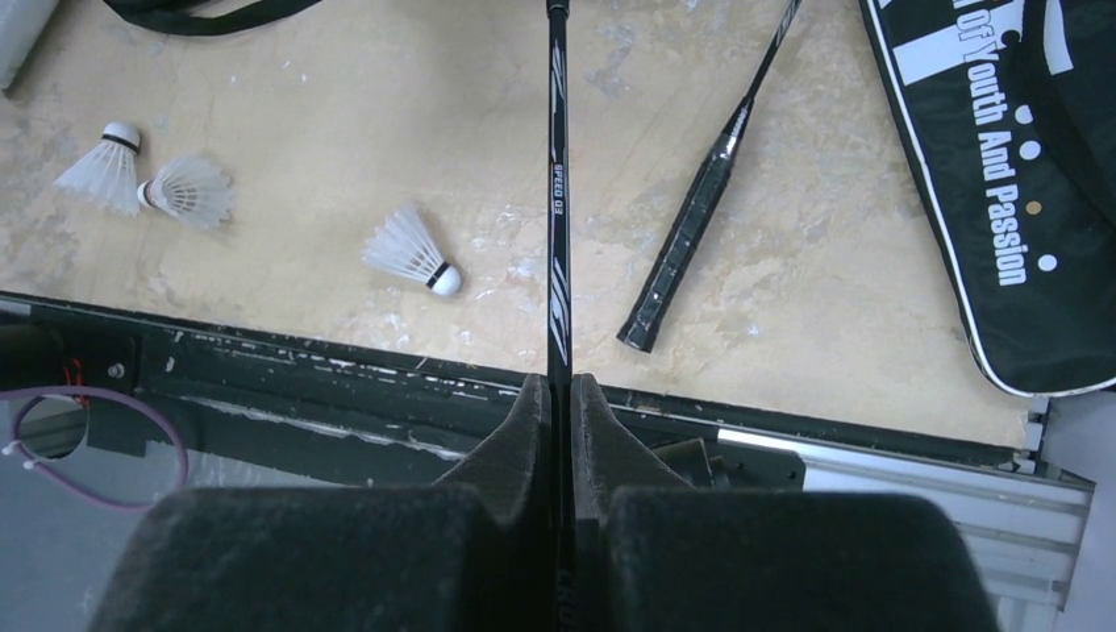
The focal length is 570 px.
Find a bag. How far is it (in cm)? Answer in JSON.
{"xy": [998, 75], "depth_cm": 38.4}
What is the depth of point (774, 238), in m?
0.445
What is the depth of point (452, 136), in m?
0.484
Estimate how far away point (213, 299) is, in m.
0.532
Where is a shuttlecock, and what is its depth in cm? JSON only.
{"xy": [99, 178], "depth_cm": 50.1}
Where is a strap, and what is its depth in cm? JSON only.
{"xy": [1060, 132], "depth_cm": 37.5}
